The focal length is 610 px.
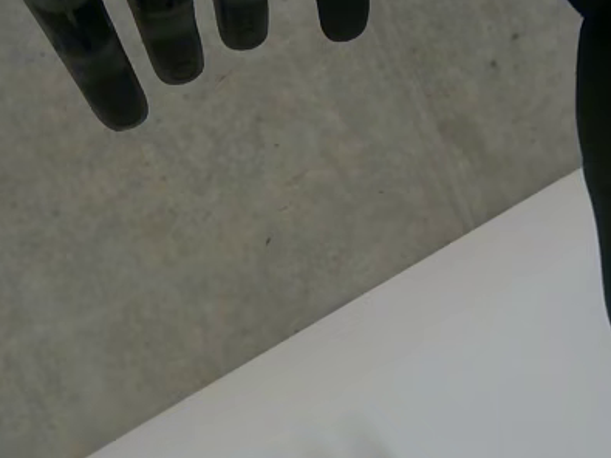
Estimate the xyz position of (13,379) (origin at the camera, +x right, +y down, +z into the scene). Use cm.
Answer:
(-27.8, 14.5, 59.7)

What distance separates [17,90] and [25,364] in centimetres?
25.3

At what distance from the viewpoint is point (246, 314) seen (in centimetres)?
63.3

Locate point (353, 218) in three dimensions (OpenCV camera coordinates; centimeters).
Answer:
(5.2, -1.0, 64.6)

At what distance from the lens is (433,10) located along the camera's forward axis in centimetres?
64.2

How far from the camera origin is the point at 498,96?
2.187 feet

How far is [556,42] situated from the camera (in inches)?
26.53

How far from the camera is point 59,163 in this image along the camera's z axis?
586mm

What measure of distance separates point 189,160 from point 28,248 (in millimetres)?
168

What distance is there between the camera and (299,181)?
63.1 cm

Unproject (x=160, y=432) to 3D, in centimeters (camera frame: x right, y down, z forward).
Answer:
(-13.7, 19.4, 57.8)

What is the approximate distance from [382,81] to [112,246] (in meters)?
0.318

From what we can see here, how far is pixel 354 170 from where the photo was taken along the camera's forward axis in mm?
642

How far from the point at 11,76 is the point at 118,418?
335 mm

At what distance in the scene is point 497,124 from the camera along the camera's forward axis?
2.196ft

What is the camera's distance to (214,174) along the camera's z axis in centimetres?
61.3

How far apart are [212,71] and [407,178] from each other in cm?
22.5

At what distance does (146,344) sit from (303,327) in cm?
16.0
